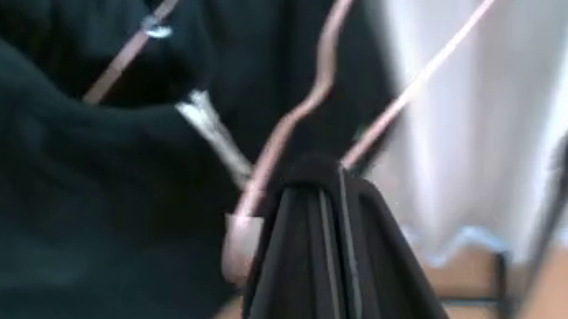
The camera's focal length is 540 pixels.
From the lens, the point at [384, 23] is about 63.4cm away.
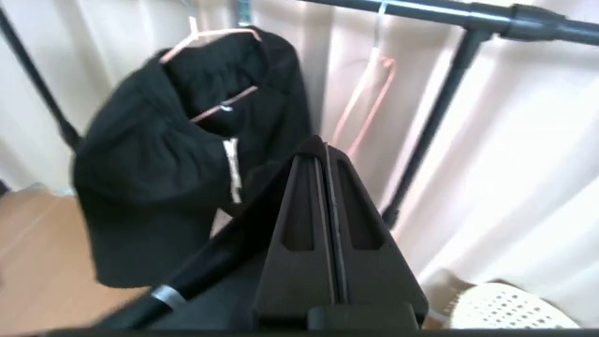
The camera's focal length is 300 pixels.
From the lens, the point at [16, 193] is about 160.8cm away.
